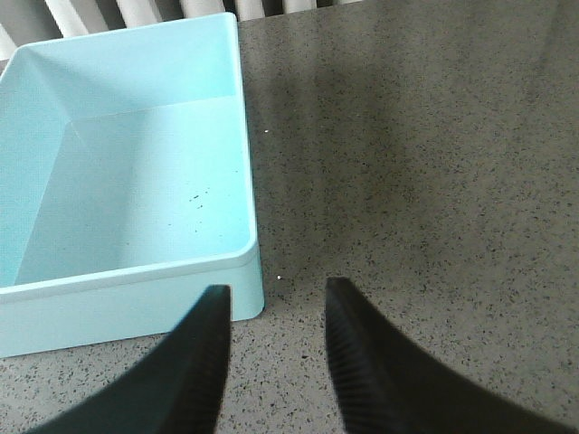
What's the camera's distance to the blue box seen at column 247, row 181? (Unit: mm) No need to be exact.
305 mm
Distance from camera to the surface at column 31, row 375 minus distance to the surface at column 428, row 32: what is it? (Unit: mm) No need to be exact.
-246 mm
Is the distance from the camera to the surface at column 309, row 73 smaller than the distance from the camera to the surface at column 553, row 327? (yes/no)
No
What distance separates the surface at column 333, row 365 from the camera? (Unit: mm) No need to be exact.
105 mm
